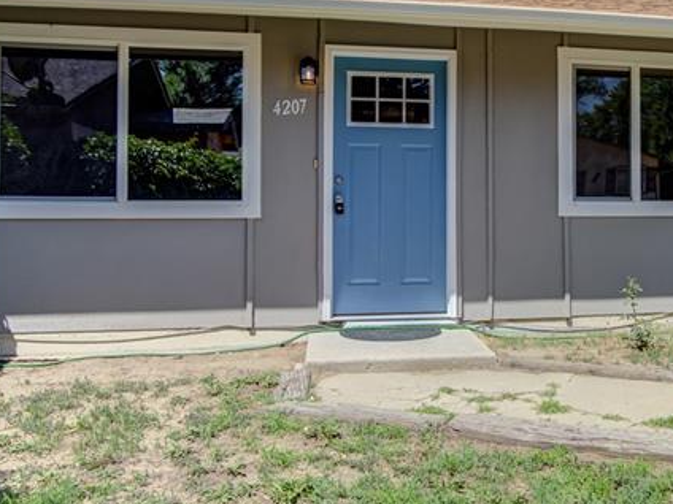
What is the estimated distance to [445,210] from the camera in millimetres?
6631

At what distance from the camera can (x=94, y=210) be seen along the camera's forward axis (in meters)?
6.57

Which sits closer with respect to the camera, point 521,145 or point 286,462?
point 286,462

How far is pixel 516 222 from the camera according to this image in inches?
261

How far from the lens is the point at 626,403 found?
4.13 m

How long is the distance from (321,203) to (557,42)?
2.49 metres

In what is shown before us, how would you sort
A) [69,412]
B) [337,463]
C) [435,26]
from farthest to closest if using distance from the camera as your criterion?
[435,26] > [69,412] > [337,463]

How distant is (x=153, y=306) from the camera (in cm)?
667

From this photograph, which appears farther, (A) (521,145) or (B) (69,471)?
(A) (521,145)

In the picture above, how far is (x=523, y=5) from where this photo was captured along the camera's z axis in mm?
6709

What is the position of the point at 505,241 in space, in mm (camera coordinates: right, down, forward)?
(1475, -89, 6629)

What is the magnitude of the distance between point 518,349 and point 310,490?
275cm

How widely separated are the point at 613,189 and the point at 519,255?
3.51ft

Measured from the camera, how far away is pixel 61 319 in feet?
21.7

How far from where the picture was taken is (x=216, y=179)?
21.7 feet

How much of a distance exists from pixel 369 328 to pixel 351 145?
5.00 ft

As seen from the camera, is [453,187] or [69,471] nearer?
[69,471]

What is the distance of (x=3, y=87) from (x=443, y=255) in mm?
3604

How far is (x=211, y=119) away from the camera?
6.57 metres

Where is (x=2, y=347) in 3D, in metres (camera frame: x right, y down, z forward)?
(-2.32, 0.66, 6.43)

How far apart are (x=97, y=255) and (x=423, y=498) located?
4.27 meters

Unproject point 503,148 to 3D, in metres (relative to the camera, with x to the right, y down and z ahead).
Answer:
(1.45, -0.90, 6.57)

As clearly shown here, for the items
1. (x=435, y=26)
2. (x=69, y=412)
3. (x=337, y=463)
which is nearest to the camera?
(x=337, y=463)
